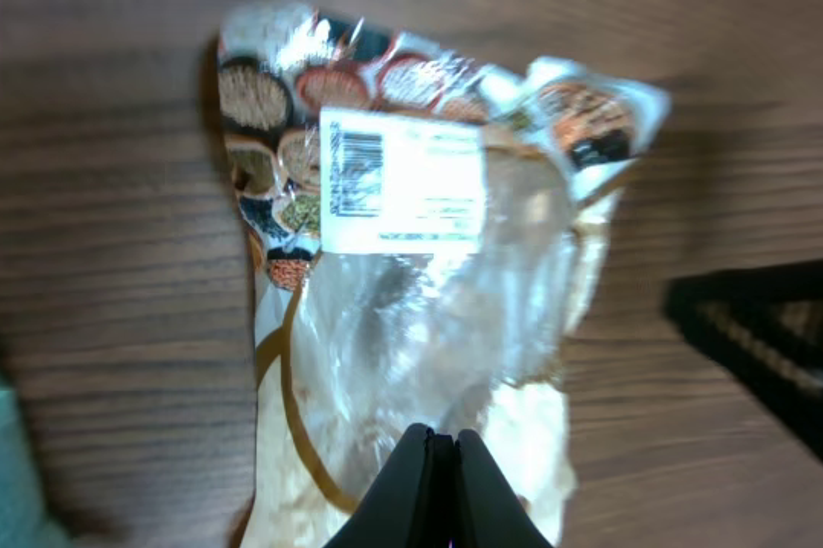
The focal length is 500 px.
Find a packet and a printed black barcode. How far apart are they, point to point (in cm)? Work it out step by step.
Packet: at (428, 165), depth ≈ 17.7 cm
Printed black barcode: at (356, 145), depth ≈ 16.5 cm
Difference across the image ≈ 2.4 cm
Depth difference = 17.7 - 16.5 = 1.2 cm
Straight-line distance = sqrt(difference across the image^2 + depth difference^2) = sqrt(2.4^2 + 1.2^2) = 2.7 cm
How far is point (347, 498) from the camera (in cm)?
18.8
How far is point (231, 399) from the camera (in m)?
0.171
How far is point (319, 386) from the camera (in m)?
0.178
